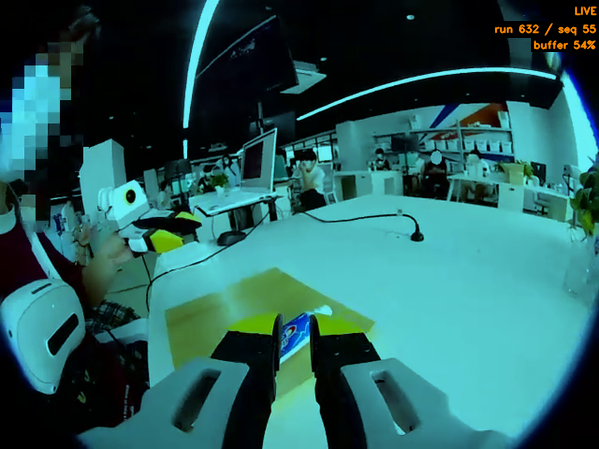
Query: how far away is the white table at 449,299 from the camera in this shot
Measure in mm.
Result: 217 mm
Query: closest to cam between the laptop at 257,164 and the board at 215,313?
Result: the board
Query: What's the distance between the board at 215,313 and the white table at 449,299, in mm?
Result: 344 mm
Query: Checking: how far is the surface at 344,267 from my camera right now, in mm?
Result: 379 mm
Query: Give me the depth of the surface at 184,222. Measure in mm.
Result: 268 mm
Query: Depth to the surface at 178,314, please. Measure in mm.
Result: 232 mm
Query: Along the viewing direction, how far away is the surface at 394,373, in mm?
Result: 45 mm
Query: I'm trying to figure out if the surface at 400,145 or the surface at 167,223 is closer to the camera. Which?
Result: the surface at 167,223
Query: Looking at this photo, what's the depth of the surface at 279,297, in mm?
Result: 266 mm
